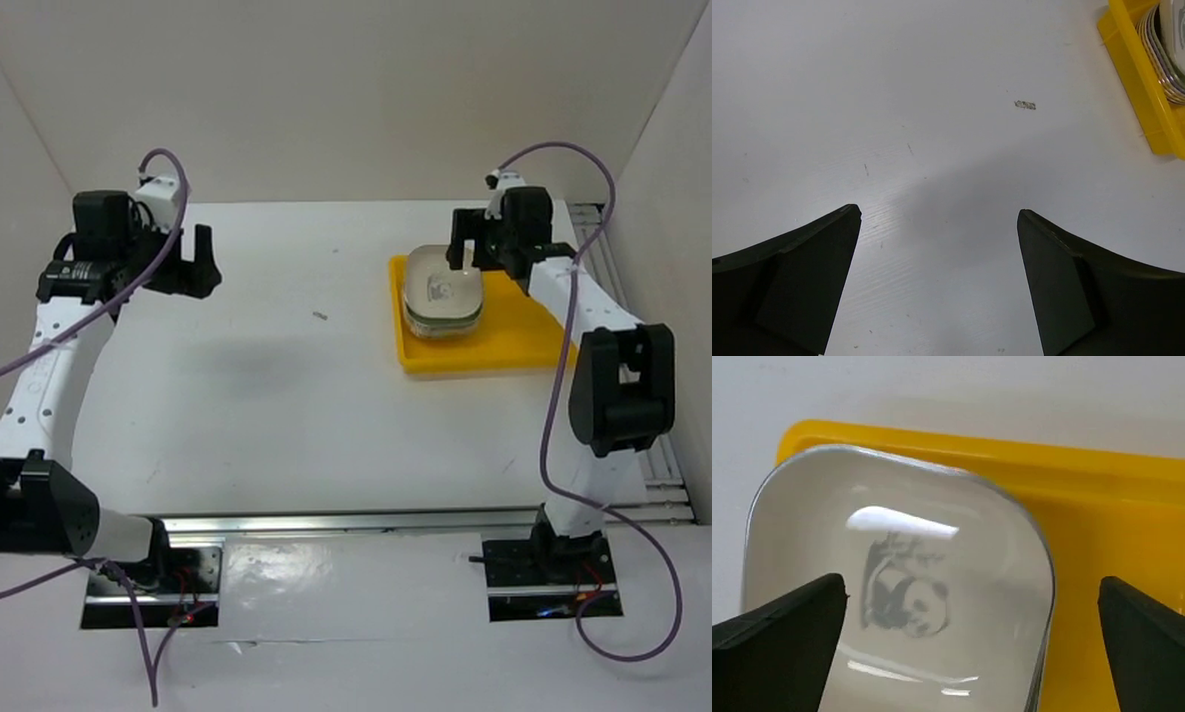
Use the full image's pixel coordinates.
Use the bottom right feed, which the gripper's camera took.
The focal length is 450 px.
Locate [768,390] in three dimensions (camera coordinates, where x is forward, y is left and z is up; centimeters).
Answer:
(33.4, 13.1, 10.4)

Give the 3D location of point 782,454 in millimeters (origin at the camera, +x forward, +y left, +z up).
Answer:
(259, 92, 45)

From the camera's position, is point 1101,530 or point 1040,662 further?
point 1101,530

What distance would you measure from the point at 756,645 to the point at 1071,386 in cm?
24.7

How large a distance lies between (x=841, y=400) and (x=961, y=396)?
0.087 meters

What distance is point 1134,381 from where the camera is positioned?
270mm

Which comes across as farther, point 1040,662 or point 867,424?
point 867,424

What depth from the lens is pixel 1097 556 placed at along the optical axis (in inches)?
10.57

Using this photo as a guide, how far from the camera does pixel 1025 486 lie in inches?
10.90

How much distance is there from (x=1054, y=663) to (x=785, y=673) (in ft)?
0.649

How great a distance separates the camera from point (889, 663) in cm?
26.0

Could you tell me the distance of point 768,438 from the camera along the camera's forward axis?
33.2 cm

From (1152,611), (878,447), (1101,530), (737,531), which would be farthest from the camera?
(737,531)

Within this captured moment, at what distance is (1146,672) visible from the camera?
10.1 cm

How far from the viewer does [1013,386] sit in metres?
0.289

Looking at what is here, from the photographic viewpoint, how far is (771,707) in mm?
104

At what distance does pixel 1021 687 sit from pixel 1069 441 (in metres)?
0.151

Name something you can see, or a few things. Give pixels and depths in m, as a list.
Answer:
- top plate (898, 645): 0.260 m
- bin (1161, 531): 0.259 m
